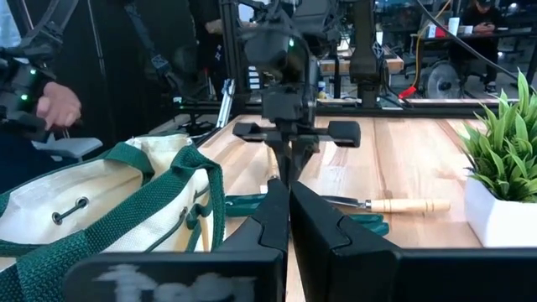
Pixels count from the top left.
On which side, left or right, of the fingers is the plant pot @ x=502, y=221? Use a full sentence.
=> For alignment with the plant pot @ x=502, y=221, the direction of travel is right.
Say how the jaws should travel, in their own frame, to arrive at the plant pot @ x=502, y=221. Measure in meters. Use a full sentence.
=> In the end effector's frame, the offset from the fingertips to the plant pot @ x=502, y=221 is 0.220 m to the right, 0.103 m down and 0.128 m forward.
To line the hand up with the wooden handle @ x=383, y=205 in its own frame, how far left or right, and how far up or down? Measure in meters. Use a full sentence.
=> The in-plane displacement from the gripper axis to the wooden handle @ x=383, y=205 amounts to 0.141 m to the right and 0.138 m down.
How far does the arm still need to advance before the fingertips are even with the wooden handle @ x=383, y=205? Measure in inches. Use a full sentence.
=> Ignoring sideways offset, the wooden handle @ x=383, y=205 is ahead of the fingertips along the tool axis by 8.3 in.
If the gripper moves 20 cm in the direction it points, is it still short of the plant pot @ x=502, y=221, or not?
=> no
